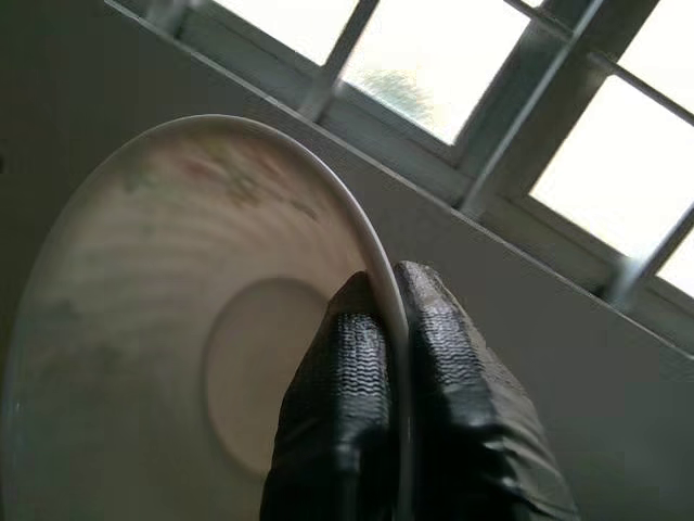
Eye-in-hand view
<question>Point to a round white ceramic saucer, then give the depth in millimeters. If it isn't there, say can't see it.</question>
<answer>column 163, row 314, 155 mm</answer>
